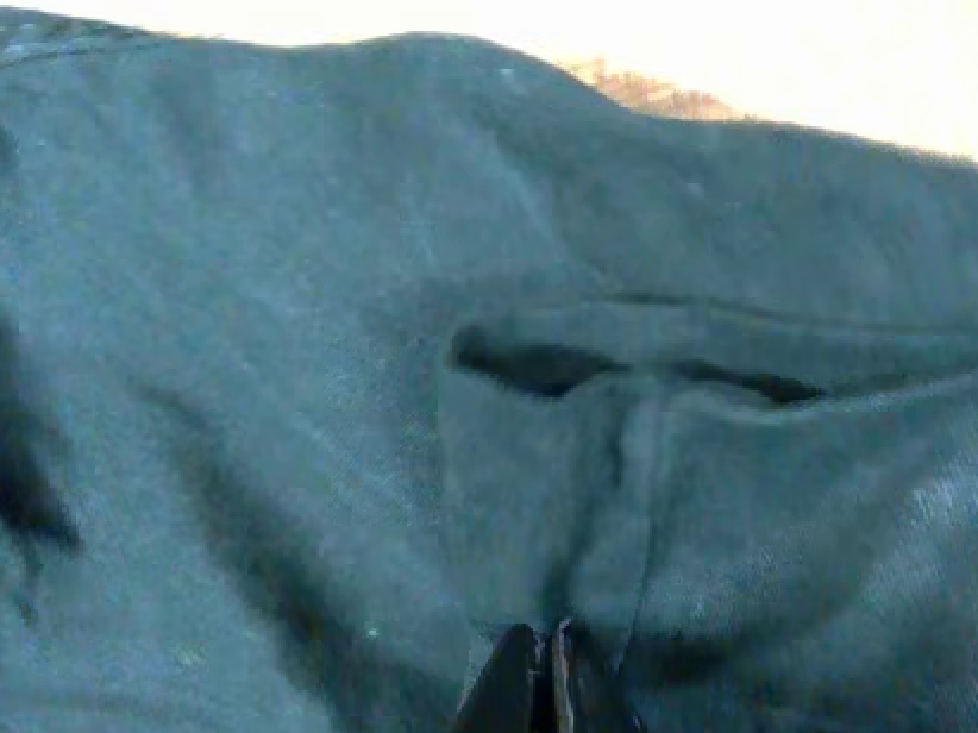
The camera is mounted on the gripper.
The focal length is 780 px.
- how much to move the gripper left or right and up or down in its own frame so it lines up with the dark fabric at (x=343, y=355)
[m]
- 0.032 metres to the left, 0.023 metres up
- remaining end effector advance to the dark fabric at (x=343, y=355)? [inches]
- around 1.7 inches
